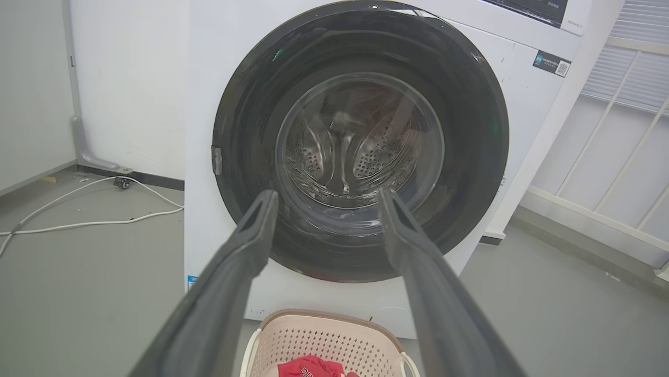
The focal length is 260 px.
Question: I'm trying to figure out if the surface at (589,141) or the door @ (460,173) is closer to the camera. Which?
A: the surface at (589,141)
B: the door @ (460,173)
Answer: B

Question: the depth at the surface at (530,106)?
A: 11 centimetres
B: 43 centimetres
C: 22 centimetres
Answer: B

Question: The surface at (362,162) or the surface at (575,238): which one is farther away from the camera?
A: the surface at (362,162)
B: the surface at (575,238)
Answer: B

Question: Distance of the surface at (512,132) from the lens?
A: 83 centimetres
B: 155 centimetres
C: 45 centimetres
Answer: C

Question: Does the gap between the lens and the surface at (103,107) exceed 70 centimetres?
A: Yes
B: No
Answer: A

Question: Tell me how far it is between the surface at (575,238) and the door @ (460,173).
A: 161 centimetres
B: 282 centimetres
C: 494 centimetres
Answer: A

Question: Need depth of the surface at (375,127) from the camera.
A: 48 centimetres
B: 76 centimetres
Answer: A

